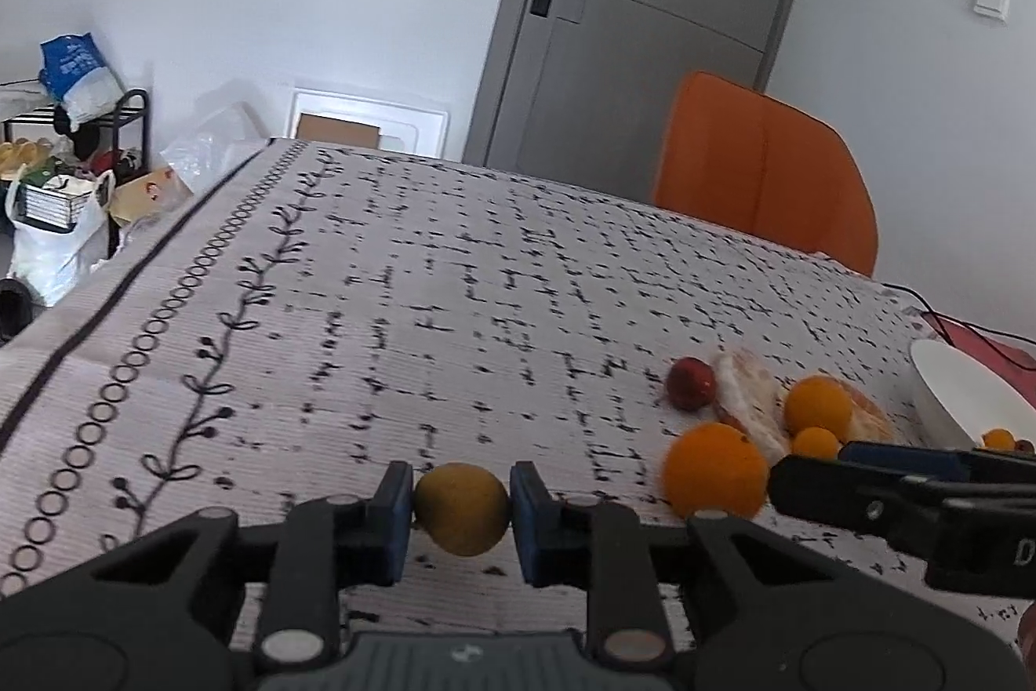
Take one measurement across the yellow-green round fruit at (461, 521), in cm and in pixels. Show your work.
Physical size ≈ 2.2 cm
Endpoints: (461, 463), (461, 557)
Size in pixels = 557 - 463 = 94 px
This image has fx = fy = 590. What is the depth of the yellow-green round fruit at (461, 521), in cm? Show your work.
Distance = focal length × physical size / size in pixels = 590 × 2.2 / 94 = 13.8 cm
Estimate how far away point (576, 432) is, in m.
0.24
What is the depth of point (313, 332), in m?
0.25
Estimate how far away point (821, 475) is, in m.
0.15
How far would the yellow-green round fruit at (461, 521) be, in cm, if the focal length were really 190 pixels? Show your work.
Distance = focal length × physical size / size in pixels = 190 × 2.2 / 94 = 4.4 cm
